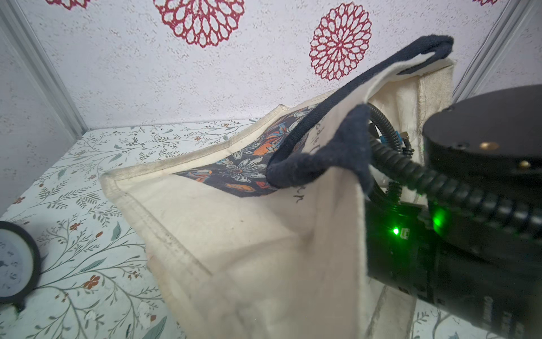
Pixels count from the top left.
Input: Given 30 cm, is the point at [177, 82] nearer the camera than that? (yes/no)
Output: no
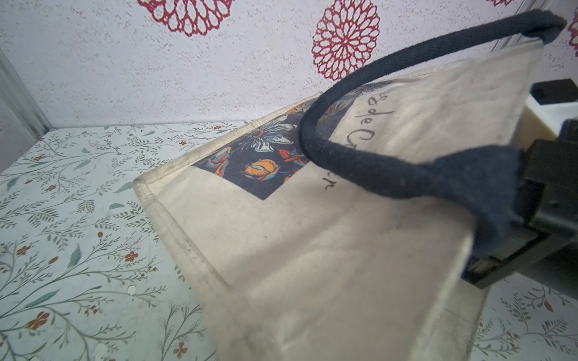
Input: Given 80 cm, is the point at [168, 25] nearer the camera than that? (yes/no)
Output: yes
